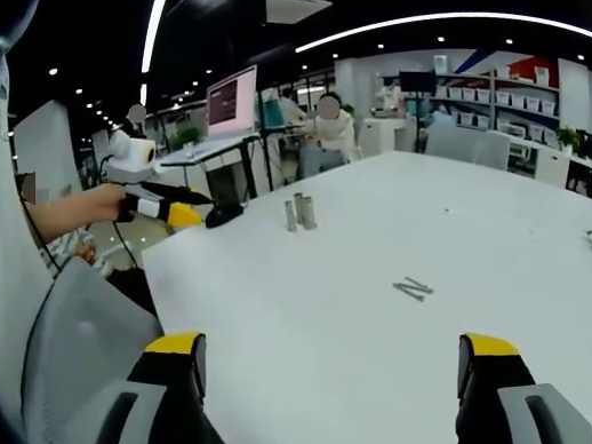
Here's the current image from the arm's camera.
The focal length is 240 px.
Is point (415, 63) nearer than 30 feet to the camera or not? Format: JSON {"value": true}
Does the photo show a white table? Format: JSON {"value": true}
